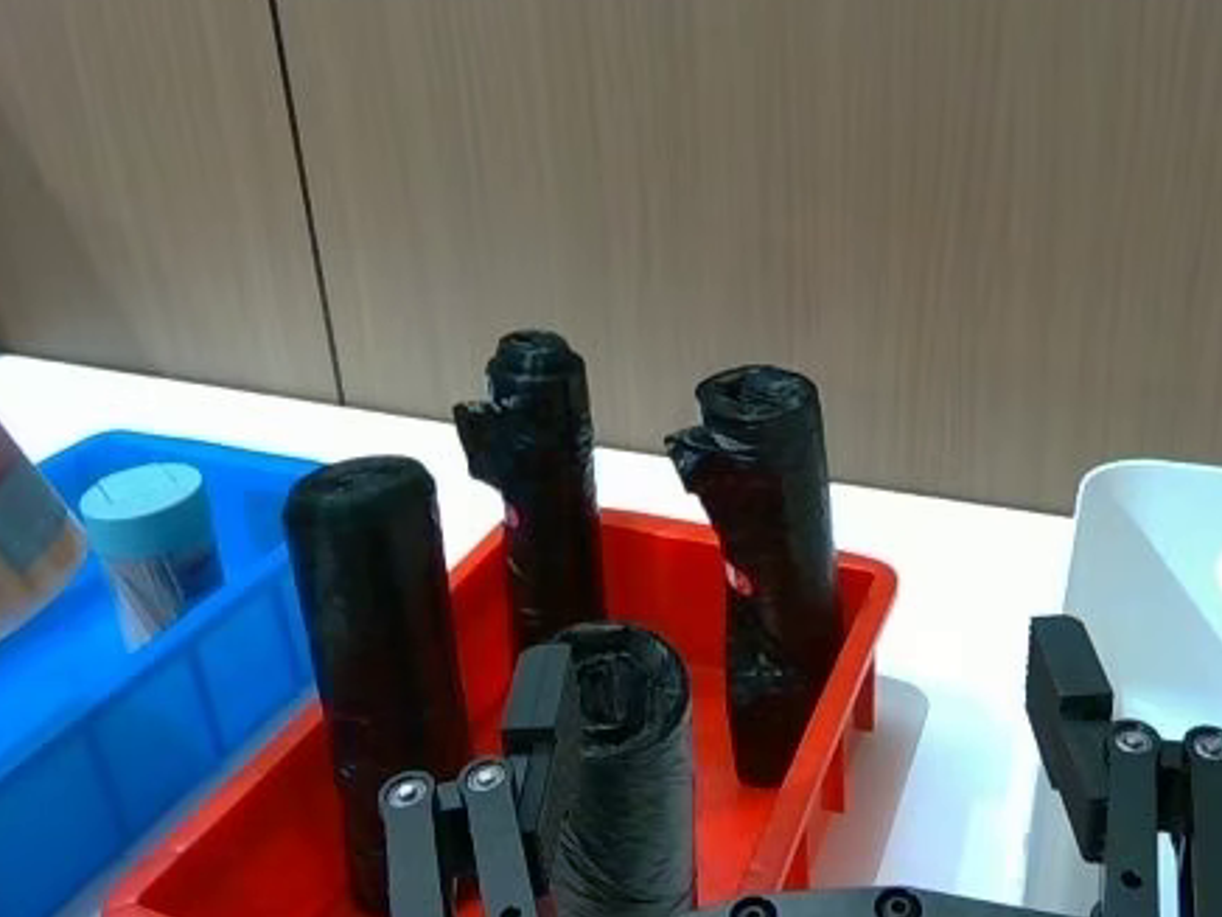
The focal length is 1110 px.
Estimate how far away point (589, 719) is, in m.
0.25
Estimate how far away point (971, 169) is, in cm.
57.4
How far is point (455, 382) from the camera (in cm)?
72.3
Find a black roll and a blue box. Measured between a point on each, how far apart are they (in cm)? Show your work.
Black roll: at (362, 520), depth ≈ 32.6 cm
Blue box: at (37, 752), depth ≈ 36.1 cm
Gap in the image plane ≈ 14.8 cm
Depth gap = 36.1 − 32.6 = 3.5 cm
Straight-line distance = √(gap in the image plane² + depth gap²) = √(14.8² + 3.5²) = 15.2 cm
